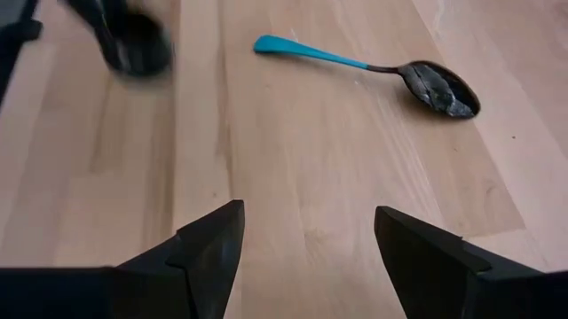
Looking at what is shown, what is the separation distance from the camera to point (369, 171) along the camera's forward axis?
0.685 feet

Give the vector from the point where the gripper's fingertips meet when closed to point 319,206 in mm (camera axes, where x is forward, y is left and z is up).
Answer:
(94, -13, -14)

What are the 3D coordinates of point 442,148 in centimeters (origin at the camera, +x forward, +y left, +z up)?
(20.9, -11.4, 0.9)

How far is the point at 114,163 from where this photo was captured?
240 millimetres

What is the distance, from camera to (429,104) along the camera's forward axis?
0.699 ft

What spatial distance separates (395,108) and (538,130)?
0.326 feet

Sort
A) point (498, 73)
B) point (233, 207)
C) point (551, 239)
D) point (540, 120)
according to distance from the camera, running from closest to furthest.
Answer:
point (233, 207) → point (551, 239) → point (540, 120) → point (498, 73)

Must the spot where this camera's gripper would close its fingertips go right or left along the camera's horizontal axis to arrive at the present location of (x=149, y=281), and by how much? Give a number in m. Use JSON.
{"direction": "left", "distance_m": 0.032}

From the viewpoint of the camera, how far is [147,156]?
0.24 metres

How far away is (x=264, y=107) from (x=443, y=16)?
0.608 feet

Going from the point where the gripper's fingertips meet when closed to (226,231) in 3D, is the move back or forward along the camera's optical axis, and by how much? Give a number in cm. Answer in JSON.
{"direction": "back", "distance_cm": 2.7}

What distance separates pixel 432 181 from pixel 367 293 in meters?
0.09

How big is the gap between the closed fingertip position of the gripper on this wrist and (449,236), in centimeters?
4.7

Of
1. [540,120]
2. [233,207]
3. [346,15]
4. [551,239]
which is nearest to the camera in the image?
[233,207]

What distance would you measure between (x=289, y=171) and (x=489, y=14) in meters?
0.23

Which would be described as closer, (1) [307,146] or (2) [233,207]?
(2) [233,207]

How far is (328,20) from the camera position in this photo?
0.908 ft

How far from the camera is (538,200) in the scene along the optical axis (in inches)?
7.31

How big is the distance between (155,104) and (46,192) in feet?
0.38

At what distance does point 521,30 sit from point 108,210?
0.37 metres

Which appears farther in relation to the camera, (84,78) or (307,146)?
(84,78)

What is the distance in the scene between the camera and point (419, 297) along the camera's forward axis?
7.7 centimetres

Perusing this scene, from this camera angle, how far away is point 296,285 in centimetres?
18.3

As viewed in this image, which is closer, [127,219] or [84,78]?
[127,219]

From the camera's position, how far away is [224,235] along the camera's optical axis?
7.9cm

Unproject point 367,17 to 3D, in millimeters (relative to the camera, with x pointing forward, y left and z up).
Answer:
(272, -78, 137)

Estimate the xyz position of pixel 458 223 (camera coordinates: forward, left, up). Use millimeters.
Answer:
(186, -112, -41)
